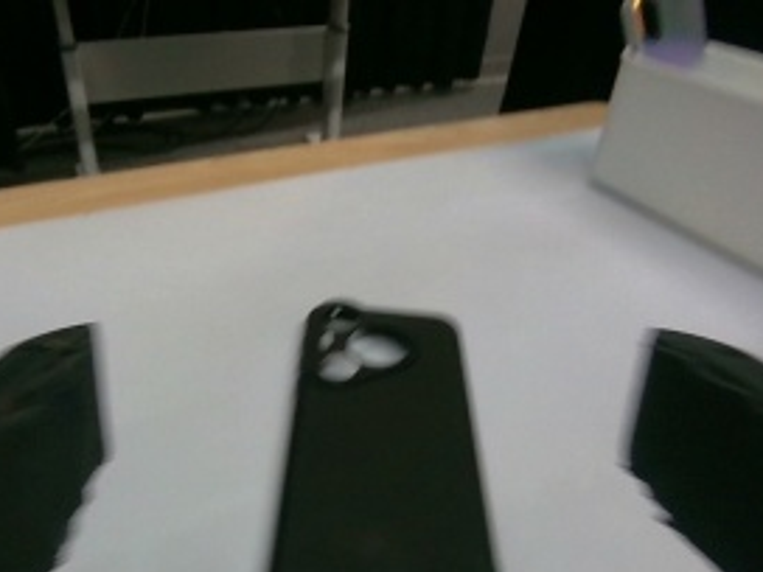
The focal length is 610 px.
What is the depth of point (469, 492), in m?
0.229
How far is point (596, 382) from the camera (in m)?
0.295
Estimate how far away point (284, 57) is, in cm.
177.6
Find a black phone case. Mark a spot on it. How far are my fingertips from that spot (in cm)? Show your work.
Where the fingertips would meet: at (363, 377), depth ~ 11.4 cm
Black phone case: at (382, 466), depth ~ 23.6 cm
Ahead = object depth - fingertip depth = 23.6 - 11.4 = 12.2 cm
Right of the fingertips ~ 1.8 cm
Down from the fingertips ~ 4.3 cm
Distance = sqrt(ahead**2 + right**2 + down**2) = sqrt(12.2**2 + 1.8**2 + 4.3**2) = 13.1 cm
